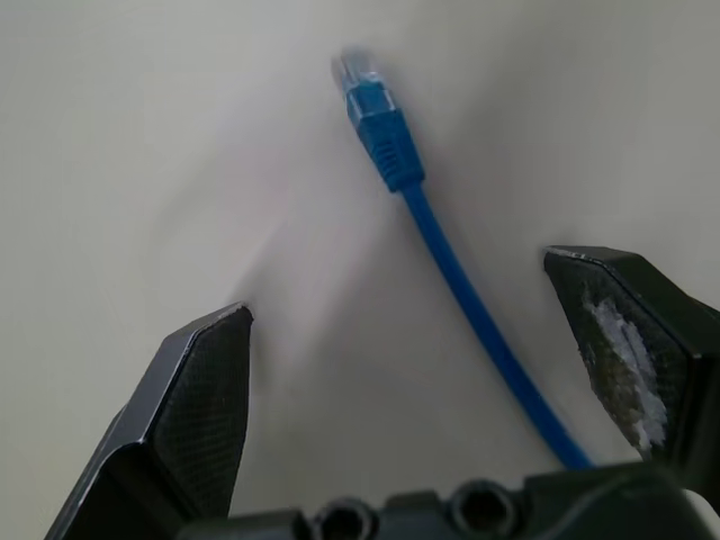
* **point [532, 452] observed depth:** 0.09m
* **Distance (point [532, 452], point [181, 331]):** 0.08m
* **farther one between point [181, 331] and point [425, 118]:** point [425, 118]
* **depth at point [444, 156]:** 0.11m
* **real distance point [444, 156] to point [271, 241]:** 0.05m
* **point [270, 277] camera depth:** 0.11m
* **line length point [270, 277] to point [425, 118]:** 0.05m
* **estimated depth of point [352, 152]:** 0.11m
